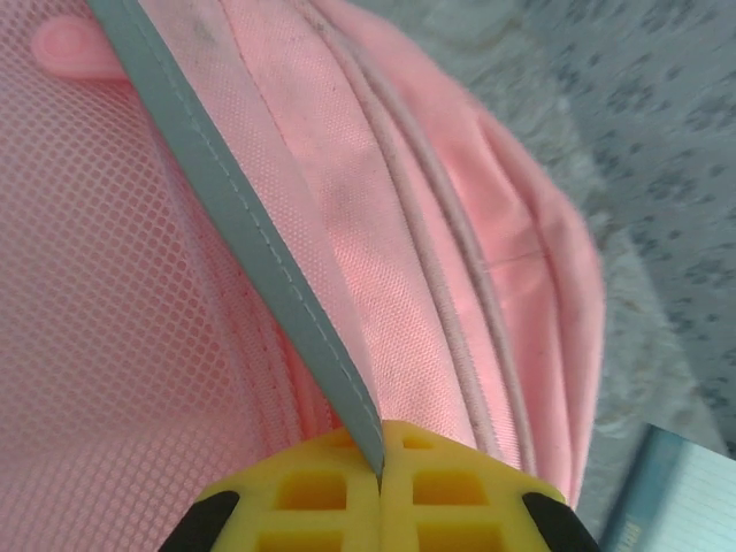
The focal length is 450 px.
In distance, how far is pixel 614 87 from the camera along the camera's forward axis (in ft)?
1.726

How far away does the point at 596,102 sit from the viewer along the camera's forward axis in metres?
0.549

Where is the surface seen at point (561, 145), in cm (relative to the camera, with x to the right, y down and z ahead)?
(20.3, -14.2, 48.4)

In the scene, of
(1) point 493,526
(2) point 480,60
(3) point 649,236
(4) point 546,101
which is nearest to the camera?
(1) point 493,526

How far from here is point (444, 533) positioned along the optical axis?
0.058 m

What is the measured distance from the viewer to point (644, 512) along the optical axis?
43.5 centimetres

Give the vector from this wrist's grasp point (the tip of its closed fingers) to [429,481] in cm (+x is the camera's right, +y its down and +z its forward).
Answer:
(0.7, -0.3, -2.2)

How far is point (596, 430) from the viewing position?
1.407 ft

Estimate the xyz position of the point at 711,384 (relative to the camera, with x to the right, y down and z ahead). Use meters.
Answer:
(0.446, 0.143, 0.590)

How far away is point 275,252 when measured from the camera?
0.076 metres

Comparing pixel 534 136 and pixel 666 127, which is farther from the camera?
pixel 666 127

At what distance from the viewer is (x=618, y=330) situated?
474 mm

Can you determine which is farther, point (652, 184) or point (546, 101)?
point (652, 184)

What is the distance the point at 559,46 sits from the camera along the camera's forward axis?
55.1 centimetres

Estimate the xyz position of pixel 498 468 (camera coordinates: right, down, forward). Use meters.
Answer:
(0.019, 0.030, 0.070)

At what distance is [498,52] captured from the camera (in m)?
0.460

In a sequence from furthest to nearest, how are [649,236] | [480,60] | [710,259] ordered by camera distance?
1. [649,236]
2. [710,259]
3. [480,60]

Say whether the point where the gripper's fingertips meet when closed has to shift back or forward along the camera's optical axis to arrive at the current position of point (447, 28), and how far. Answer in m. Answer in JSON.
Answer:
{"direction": "forward", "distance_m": 0.335}

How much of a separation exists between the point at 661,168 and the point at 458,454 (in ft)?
1.897

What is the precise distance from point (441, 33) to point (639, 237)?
0.367 metres

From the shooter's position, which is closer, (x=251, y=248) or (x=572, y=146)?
(x=251, y=248)

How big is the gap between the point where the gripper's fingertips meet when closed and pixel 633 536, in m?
0.462

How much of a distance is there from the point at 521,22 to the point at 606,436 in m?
0.442

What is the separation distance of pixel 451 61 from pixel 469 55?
2.8 cm

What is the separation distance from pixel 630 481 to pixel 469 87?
1.360 ft

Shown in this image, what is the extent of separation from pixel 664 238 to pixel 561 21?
0.294 m

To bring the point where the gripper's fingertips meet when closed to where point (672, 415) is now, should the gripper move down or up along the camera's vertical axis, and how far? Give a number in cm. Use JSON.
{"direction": "down", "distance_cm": 11.9}
